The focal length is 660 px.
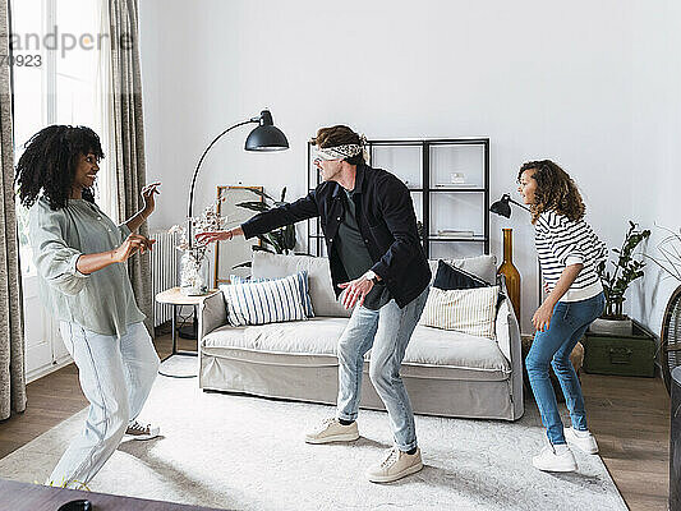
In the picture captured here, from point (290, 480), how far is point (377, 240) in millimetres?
1051

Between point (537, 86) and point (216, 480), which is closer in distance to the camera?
point (216, 480)

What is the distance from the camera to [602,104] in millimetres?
4806

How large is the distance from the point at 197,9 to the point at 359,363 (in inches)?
144

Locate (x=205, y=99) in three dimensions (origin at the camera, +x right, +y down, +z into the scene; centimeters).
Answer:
(-112, -129, 542)

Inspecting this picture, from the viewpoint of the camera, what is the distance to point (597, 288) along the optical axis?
285cm

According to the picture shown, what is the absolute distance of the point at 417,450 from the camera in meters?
2.84

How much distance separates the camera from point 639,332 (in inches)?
175

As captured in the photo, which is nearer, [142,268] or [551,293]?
[551,293]

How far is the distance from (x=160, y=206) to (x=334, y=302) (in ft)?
7.14

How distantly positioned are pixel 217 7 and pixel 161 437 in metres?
3.64

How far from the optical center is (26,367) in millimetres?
4019

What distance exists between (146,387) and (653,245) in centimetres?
337

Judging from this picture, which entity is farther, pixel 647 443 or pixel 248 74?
pixel 248 74

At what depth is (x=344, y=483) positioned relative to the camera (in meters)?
2.69

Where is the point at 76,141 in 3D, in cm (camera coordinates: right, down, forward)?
(-96, -41, 237)

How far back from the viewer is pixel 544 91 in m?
4.87

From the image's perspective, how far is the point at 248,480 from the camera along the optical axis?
8.90 ft

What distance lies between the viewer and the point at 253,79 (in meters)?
5.33

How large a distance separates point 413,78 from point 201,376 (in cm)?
276

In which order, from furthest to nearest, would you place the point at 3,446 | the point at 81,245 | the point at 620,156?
the point at 620,156 > the point at 3,446 > the point at 81,245

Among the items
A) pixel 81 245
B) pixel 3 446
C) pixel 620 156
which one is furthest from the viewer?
pixel 620 156

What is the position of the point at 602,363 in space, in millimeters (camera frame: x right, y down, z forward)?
(1690, 697, 4283)
